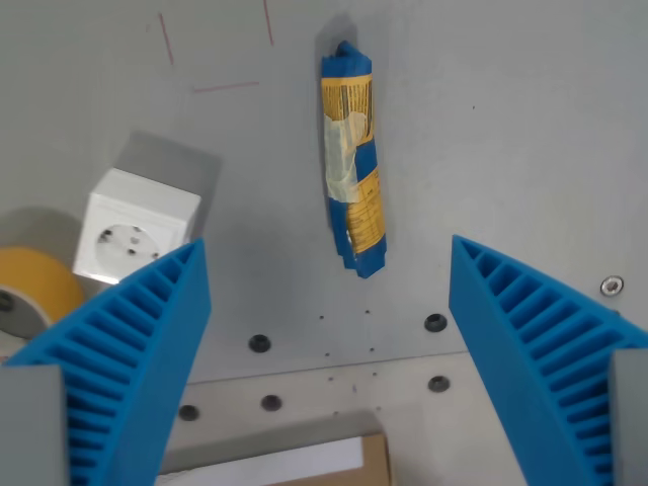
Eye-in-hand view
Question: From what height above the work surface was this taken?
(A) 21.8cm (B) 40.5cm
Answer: B

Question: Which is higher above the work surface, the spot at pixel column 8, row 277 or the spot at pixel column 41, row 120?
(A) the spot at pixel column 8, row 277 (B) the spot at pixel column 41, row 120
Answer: A

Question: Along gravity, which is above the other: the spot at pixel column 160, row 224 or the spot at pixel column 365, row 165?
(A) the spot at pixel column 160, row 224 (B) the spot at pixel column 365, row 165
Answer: A

